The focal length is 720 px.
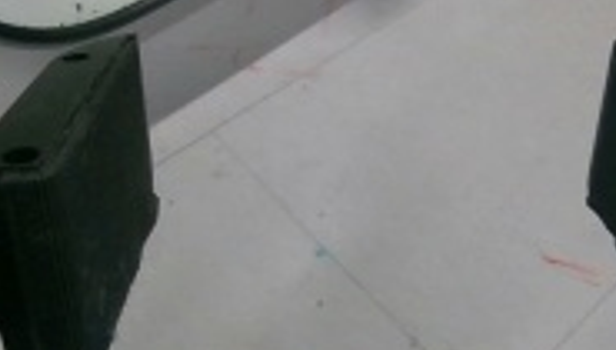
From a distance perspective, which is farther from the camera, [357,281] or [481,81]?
[481,81]

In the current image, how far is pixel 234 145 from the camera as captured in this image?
179 millimetres

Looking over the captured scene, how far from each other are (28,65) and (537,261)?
139 millimetres

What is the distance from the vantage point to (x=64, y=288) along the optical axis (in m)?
0.079

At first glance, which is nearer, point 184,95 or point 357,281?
point 357,281

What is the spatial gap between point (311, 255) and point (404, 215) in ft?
0.081

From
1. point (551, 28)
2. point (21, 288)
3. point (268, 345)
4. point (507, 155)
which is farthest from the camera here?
point (551, 28)

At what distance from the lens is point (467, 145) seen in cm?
18.3

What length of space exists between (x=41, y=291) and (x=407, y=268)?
0.322ft

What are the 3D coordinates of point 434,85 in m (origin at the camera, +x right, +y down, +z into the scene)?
(0.034, -0.024, 0.194)

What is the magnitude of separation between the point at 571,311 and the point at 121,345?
0.318 feet

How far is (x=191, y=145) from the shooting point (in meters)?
0.178

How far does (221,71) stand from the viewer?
0.192 metres

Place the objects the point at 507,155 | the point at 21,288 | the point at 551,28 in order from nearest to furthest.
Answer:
the point at 21,288, the point at 507,155, the point at 551,28

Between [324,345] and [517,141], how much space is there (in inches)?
2.95

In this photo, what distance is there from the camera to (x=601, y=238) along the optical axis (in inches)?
6.69

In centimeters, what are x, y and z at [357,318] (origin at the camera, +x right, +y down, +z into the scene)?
(1.1, 3.1, 15.5)

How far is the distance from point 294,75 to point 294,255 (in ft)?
0.177

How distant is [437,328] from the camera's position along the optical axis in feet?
0.508

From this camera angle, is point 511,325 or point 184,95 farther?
point 184,95

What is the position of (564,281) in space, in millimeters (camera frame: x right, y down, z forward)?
(58, 24, 163)

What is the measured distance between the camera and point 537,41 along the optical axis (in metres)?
0.205

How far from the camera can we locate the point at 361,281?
16.0cm
